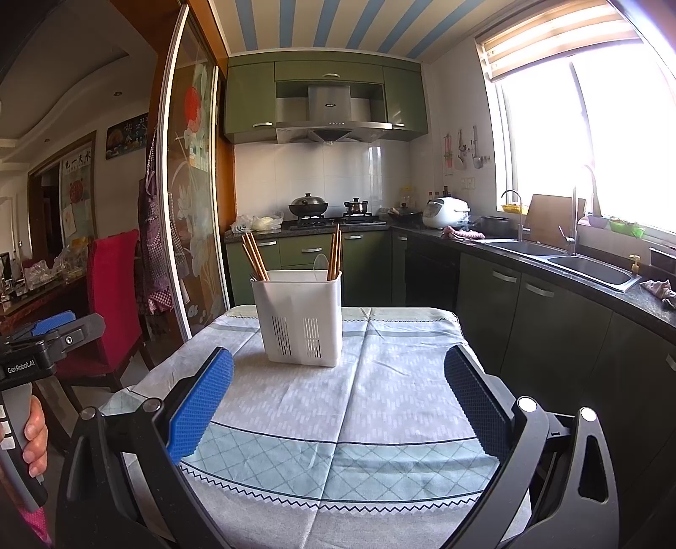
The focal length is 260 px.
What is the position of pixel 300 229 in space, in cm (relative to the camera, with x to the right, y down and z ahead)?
(-26.5, -37.3, 192.1)

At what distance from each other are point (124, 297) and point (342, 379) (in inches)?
46.08

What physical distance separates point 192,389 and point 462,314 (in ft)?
4.239

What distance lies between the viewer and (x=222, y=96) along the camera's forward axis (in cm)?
154.4

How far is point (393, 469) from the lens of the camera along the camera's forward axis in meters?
0.226

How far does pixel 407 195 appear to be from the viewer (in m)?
2.392

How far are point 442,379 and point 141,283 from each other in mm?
1632

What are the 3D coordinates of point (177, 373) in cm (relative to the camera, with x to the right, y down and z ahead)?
(-29.9, 17.8, 40.1)

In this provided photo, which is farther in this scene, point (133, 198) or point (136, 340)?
point (133, 198)

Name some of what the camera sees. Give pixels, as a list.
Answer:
- pale spoon (321, 264)

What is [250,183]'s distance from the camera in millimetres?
2201

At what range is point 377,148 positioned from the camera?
7.602 ft

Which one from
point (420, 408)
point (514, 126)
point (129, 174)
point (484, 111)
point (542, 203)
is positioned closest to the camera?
point (420, 408)

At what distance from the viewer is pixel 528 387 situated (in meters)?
0.705

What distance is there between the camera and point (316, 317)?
0.403 m

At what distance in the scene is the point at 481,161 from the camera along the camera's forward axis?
4.994ft

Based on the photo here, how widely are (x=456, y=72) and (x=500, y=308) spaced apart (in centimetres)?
191.3

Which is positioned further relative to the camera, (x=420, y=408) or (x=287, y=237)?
(x=287, y=237)
